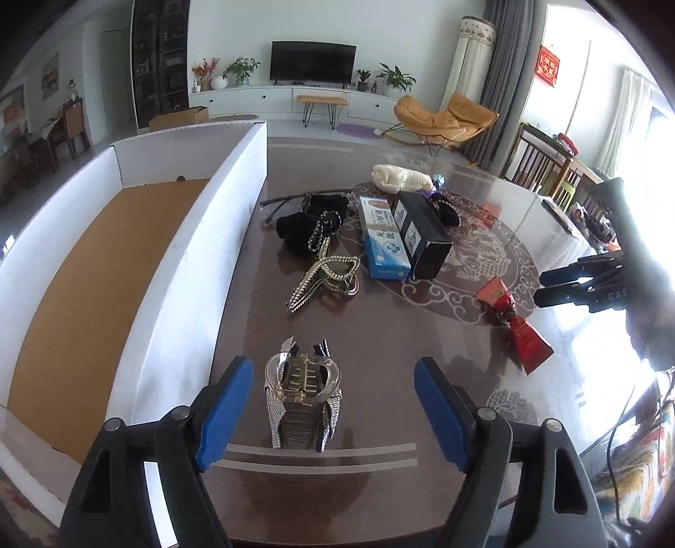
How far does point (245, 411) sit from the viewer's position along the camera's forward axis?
17.8 centimetres

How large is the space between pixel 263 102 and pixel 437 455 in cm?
302.5

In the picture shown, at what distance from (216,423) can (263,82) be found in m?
3.152

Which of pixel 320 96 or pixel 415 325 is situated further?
pixel 320 96

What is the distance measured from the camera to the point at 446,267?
310 mm

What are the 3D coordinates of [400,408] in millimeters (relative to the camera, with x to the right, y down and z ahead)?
(57, 95, 194)

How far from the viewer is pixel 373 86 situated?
2.145 meters

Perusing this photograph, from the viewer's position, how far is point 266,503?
0.135 m

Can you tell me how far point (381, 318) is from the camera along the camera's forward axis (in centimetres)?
24.9

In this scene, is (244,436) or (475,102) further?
(475,102)

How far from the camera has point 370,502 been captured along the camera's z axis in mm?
143

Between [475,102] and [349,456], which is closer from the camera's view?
[349,456]

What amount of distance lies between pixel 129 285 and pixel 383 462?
294 mm

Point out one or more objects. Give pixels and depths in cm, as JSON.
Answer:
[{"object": "table", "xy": [379, 338], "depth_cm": 23.4}, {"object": "medicine box", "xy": [381, 244], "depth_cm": 28.1}, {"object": "bow hair clip", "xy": [302, 400], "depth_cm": 13.2}, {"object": "open box", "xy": [177, 269], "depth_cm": 12.8}, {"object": "dark box", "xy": [421, 232], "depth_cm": 25.5}, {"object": "velvet scrunchie", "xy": [309, 225], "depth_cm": 27.4}]

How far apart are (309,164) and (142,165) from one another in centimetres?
31.4

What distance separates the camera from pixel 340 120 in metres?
2.348

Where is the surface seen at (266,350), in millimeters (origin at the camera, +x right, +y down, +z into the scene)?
(-55, 49, 214)

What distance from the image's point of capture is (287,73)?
2.005 meters
